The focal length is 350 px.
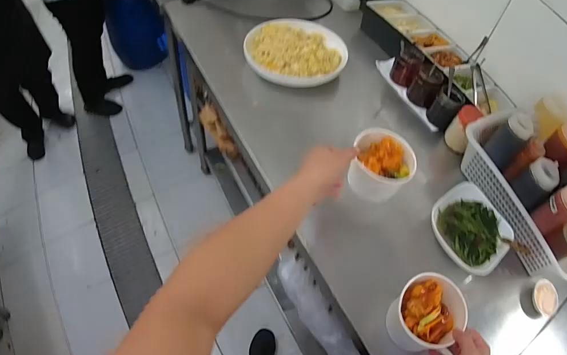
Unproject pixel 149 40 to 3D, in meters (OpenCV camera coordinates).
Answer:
(-0.769, -0.812, 1.840)

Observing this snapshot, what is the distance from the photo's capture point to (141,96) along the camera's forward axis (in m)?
1.978

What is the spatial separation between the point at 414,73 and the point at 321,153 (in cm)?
43.9

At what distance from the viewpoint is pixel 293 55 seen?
72.7 centimetres

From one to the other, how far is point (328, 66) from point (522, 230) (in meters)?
0.522

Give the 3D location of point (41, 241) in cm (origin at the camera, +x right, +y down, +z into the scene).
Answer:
(-114.4, 25.2, 135.5)

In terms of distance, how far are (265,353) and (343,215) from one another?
81.6 cm

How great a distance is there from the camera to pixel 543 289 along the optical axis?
517mm

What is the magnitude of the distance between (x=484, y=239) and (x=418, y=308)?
0.707 ft

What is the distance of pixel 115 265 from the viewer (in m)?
1.366

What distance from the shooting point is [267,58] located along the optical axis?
73.8cm

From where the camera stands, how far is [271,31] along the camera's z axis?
0.790 m

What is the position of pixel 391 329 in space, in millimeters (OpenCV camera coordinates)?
(164, 226, 479)

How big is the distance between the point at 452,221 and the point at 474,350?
0.833 ft

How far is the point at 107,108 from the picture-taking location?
1.836 metres

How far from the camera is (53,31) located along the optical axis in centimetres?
133.2

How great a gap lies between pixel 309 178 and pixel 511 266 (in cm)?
46.4

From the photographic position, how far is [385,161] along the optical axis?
57.3 cm
